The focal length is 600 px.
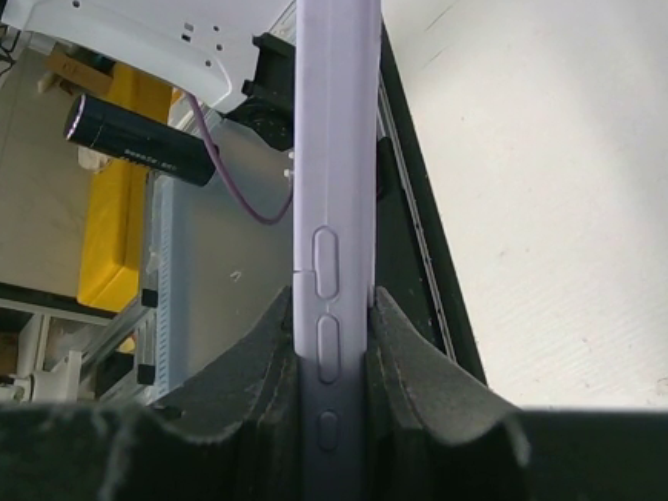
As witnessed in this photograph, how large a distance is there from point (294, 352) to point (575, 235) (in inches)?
13.48

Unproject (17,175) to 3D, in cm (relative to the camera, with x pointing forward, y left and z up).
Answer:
(260.8, 138.6, 32.8)

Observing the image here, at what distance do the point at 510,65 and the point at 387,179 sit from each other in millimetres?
153

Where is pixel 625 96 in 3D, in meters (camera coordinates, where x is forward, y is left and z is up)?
(0.392, -0.196, 0.103)

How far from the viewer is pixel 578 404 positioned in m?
0.367

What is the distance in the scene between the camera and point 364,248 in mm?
93

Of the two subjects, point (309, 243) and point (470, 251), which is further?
point (470, 251)

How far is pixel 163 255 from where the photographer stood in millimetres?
947

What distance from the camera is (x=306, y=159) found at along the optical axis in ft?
0.297

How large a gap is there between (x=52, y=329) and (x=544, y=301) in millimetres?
2614

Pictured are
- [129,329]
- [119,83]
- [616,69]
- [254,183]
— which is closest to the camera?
[616,69]

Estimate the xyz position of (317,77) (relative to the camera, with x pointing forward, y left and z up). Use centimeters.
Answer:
(8.9, 0.3, 2.6)

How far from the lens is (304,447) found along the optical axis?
0.306ft

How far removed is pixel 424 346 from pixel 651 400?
292 mm

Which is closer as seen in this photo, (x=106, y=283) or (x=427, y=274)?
(x=427, y=274)

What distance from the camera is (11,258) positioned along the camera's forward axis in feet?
8.213

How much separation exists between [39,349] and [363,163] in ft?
8.986

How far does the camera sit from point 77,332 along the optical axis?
2.699m

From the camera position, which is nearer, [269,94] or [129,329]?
[269,94]

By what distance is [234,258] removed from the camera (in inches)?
30.14

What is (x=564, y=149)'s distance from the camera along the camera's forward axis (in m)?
0.419

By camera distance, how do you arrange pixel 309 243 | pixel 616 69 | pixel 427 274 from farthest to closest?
pixel 427 274
pixel 616 69
pixel 309 243

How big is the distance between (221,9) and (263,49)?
1.159ft
